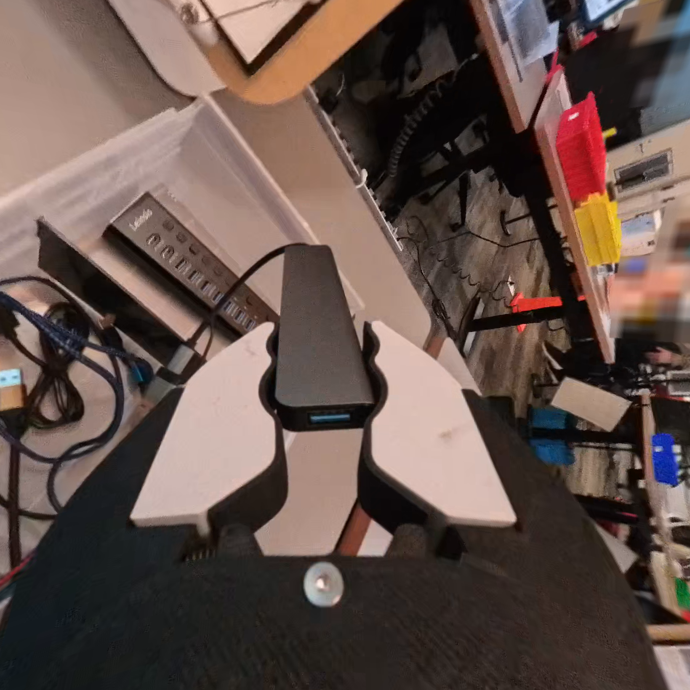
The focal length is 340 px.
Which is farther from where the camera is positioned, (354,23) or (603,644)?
(354,23)

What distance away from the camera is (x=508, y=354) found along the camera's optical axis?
3.013 m

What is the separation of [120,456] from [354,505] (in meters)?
0.437

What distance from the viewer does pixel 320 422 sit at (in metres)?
0.098

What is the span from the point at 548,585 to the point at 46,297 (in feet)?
1.031

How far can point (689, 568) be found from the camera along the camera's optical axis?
3334mm

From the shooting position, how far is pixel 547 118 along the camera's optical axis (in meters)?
1.308

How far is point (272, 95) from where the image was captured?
276 millimetres

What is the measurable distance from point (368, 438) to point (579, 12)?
256.9 centimetres

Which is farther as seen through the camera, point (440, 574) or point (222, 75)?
point (222, 75)

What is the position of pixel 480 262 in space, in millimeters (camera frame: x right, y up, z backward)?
(1043, 643, -2753)

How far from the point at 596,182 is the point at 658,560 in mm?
3292

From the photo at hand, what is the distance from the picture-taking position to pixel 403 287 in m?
0.587

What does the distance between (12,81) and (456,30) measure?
1452 millimetres

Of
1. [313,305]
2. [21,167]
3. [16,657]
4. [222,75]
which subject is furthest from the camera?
[222,75]

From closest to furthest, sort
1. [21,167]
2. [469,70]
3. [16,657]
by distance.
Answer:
1. [16,657]
2. [21,167]
3. [469,70]

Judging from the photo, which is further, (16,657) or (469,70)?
(469,70)

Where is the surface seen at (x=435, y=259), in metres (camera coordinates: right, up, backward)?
(0.562, 0.540, -2.212)

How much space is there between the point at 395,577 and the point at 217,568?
27 mm

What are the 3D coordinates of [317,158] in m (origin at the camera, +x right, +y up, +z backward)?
(-0.041, 0.256, -0.469)

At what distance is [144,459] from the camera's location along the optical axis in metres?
0.070

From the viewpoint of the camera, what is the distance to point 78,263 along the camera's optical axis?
0.197 m

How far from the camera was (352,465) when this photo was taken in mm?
446
